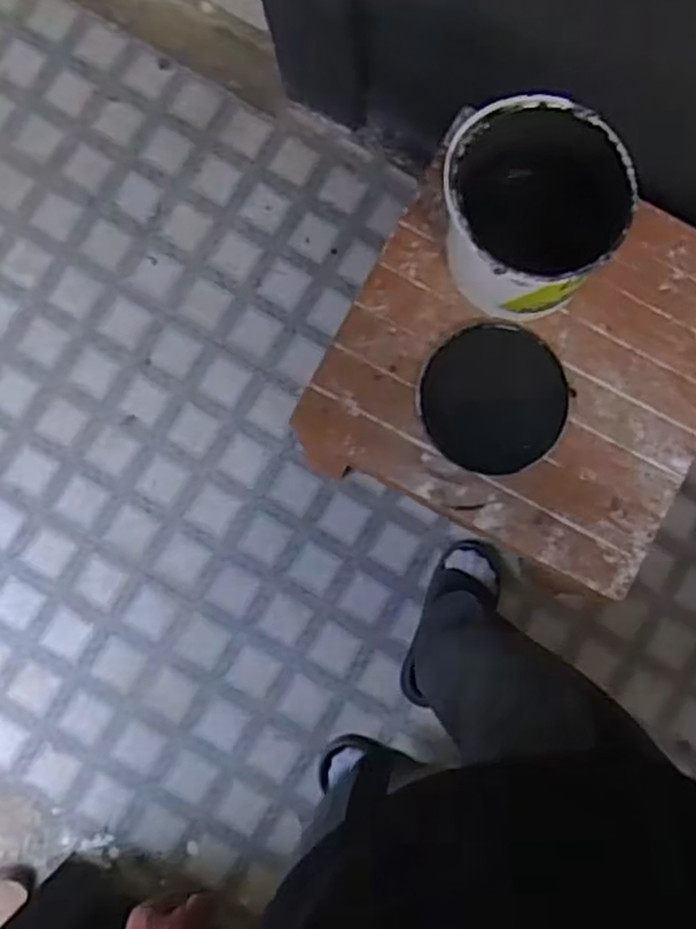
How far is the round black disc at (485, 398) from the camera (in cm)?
95.6
